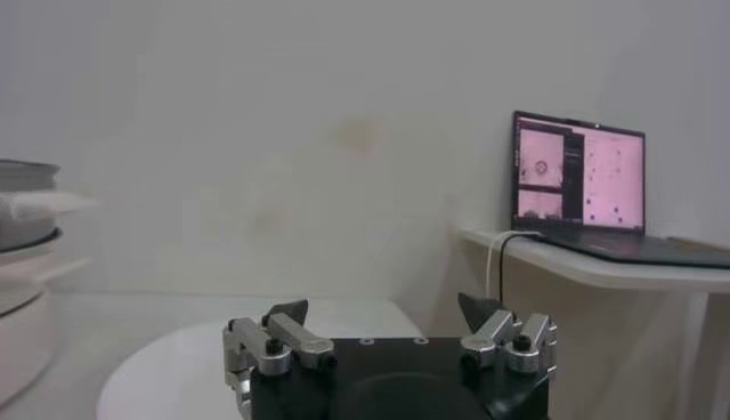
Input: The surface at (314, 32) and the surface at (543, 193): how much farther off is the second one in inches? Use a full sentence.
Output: How much farther the surface at (543, 193) is than the surface at (314, 32) from the camera: 4.4 inches.
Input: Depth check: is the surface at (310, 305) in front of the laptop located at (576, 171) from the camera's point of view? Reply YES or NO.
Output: YES
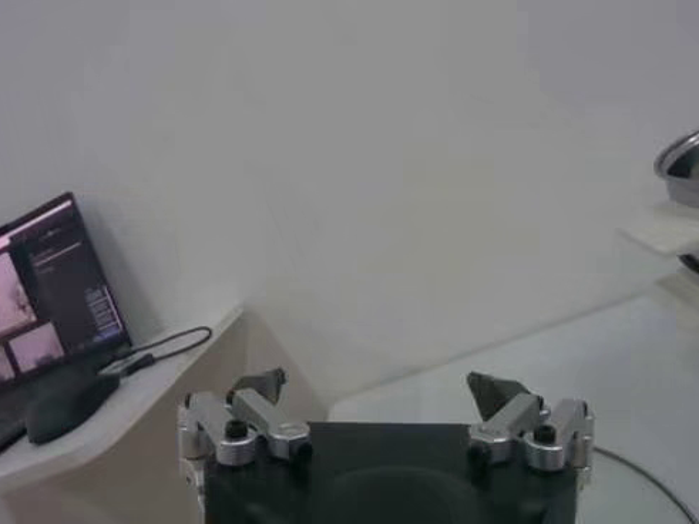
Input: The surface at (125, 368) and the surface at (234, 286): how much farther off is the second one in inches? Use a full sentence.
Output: How much farther the surface at (234, 286) is than the surface at (125, 368) from the camera: 5.6 inches.
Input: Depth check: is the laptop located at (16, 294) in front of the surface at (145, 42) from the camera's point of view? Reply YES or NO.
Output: NO
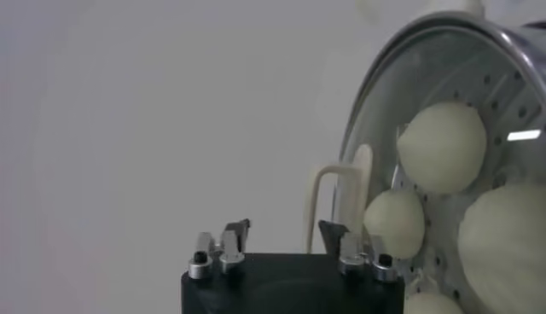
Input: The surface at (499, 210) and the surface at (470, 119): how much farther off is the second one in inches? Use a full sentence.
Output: How much farther the surface at (470, 119) is than the surface at (499, 210) from the camera: 2.6 inches.
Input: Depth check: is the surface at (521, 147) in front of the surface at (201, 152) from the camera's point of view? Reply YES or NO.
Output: YES
